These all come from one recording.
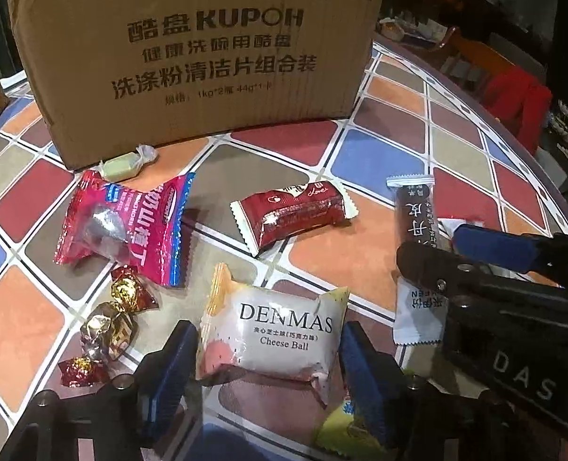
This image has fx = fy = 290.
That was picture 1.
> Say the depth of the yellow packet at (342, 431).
Seen from the camera, the yellow packet at (342, 431) lies at a depth of 9.4 centimeters.
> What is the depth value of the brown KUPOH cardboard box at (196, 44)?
In camera coordinates, the brown KUPOH cardboard box at (196, 44) has a depth of 13.7 centimeters.
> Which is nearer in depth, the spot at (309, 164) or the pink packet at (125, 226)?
Between the spot at (309, 164) and the pink packet at (125, 226), the one more in the foreground is the pink packet at (125, 226).
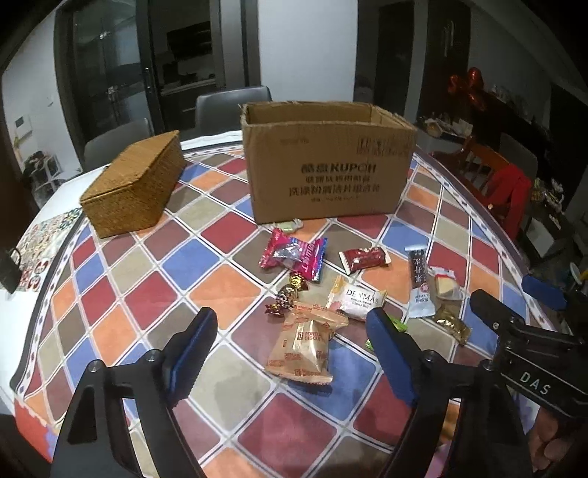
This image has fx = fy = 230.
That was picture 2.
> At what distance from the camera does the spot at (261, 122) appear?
The depth of the spot at (261, 122) is 33.8 centimeters.
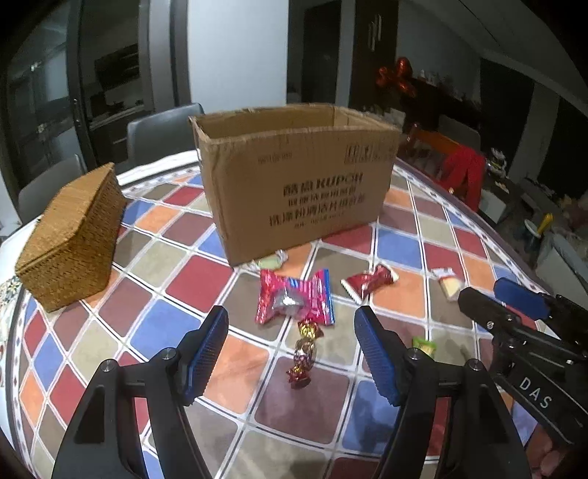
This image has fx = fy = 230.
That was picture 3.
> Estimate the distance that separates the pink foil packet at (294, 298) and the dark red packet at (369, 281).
Taking depth into account, the pink foil packet at (294, 298) and the dark red packet at (369, 281) are 8.6 centimeters apart.
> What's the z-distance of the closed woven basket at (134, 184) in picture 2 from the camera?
The closed woven basket at (134, 184) in picture 2 lies at roughly 27.8 centimeters from the camera.
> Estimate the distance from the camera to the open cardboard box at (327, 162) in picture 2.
From the lens, the open cardboard box at (327, 162) in picture 2 is about 26.4 centimeters away.
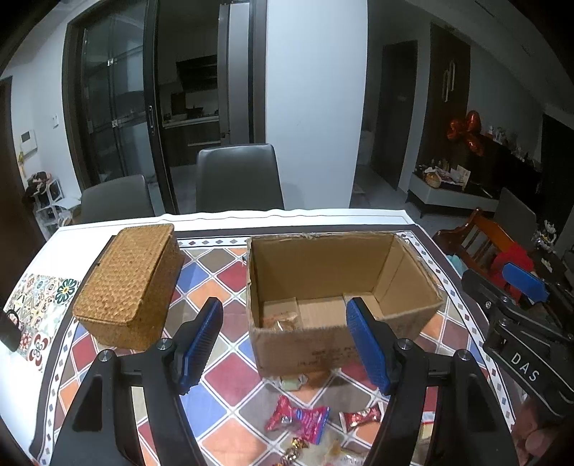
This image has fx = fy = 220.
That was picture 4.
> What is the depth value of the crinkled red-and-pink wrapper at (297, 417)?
From where the picture was taken, the crinkled red-and-pink wrapper at (297, 417) is about 21.1 centimeters away.
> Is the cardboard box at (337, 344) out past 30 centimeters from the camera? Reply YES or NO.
NO.
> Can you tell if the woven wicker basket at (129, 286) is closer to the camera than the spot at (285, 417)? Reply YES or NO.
NO.
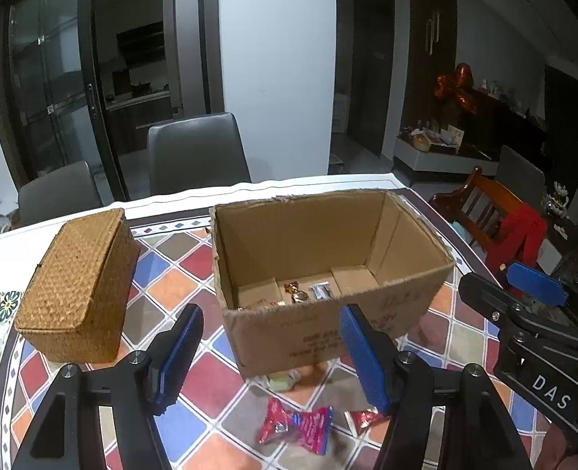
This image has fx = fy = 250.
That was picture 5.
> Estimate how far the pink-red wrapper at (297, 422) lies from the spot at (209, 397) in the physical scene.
The spot at (209, 397) and the pink-red wrapper at (297, 422) are 11.1 centimeters apart.
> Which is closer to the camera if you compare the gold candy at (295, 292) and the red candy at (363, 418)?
Of the gold candy at (295, 292) and the red candy at (363, 418), the camera is closer to the red candy.
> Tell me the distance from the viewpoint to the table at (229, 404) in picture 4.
The photo places the table at (229, 404) in picture 4 at a depth of 24.4 centimeters.
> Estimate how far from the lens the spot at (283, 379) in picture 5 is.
Measured from the camera, the spot at (283, 379) in picture 5 is 25.7 centimeters away.
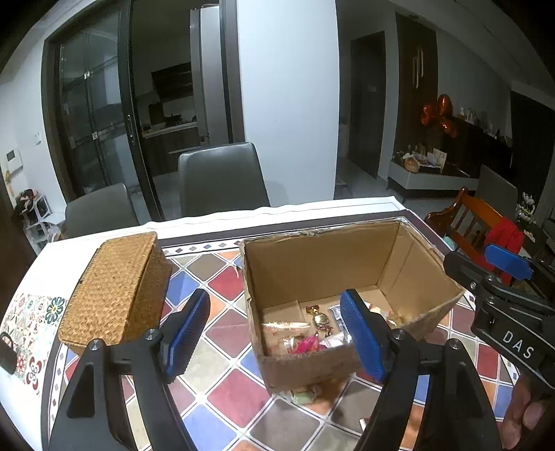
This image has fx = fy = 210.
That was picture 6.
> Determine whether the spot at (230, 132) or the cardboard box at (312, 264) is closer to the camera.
The nearer to the camera, of the spot at (230, 132) and the cardboard box at (312, 264), is the cardboard box at (312, 264).
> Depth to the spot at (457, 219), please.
The depth at the spot at (457, 219) is 64.8 centimeters.
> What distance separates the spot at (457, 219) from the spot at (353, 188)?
Straight-line distance, the spot at (457, 219) to the spot at (353, 188): 180.1 centimeters.
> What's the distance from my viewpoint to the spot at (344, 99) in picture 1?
Measured from the camera, the spot at (344, 99) in picture 1 is 21.4 centimeters away.
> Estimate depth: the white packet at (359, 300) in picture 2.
Seen from the camera, the white packet at (359, 300) in picture 2 lies at a depth of 21.8 centimeters.
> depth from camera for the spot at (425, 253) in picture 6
The spot at (425, 253) in picture 6 has a depth from the camera of 23.0 centimeters.
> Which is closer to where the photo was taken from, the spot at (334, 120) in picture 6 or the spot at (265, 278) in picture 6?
Of the spot at (334, 120) in picture 6 and the spot at (265, 278) in picture 6, the lower depth value goes to the spot at (265, 278) in picture 6.
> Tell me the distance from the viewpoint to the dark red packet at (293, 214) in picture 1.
Along the camera's viewing axis, the dark red packet at (293, 214) in picture 1 is 14.4 centimeters out.
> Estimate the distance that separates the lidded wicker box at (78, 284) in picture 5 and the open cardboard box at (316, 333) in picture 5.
The straight-line distance between the lidded wicker box at (78, 284) in picture 5 and the open cardboard box at (316, 333) in picture 5 is 30.5 centimeters.
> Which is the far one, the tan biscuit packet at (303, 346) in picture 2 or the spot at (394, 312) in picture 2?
Between the tan biscuit packet at (303, 346) in picture 2 and the spot at (394, 312) in picture 2, the object deeper in the scene is the spot at (394, 312) in picture 2.
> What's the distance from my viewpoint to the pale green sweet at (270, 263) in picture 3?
The pale green sweet at (270, 263) in picture 3 appears at a camera distance of 25.8 centimeters.
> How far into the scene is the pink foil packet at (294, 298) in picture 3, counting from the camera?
The camera is separated from the pink foil packet at (294, 298) in picture 3 by 20.5 centimeters.
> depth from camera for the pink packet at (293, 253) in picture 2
In camera coordinates, the pink packet at (293, 253) in picture 2 has a depth of 25.9 centimeters.
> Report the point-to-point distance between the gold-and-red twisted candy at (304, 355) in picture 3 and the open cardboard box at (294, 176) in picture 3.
Between the gold-and-red twisted candy at (304, 355) in picture 3 and the open cardboard box at (294, 176) in picture 3, the distance is 16.3 centimeters.
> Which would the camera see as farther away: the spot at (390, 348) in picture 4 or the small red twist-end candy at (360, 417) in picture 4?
From the camera's viewpoint, the farther of the spot at (390, 348) in picture 4 and the small red twist-end candy at (360, 417) in picture 4 is the small red twist-end candy at (360, 417) in picture 4.
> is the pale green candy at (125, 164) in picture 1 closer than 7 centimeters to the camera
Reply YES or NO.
NO.
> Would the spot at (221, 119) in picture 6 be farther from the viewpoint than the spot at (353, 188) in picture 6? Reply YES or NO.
NO.
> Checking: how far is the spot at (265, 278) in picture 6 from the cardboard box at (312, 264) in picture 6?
The vector from the spot at (265, 278) in picture 6 to the cardboard box at (312, 264) in picture 6 has a length of 6.8 centimeters.
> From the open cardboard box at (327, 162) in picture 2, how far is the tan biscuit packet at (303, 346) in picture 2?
The real-world distance between the open cardboard box at (327, 162) in picture 2 and the tan biscuit packet at (303, 346) in picture 2 is approximately 21.1 centimeters.
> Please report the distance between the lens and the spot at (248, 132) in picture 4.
Relative to the camera, the spot at (248, 132) in picture 4 sits at a depth of 128.5 centimeters.
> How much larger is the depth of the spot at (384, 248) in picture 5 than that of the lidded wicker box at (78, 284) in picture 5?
Compared with the lidded wicker box at (78, 284) in picture 5, the spot at (384, 248) in picture 5 is farther from the lens by 10.9 centimeters.
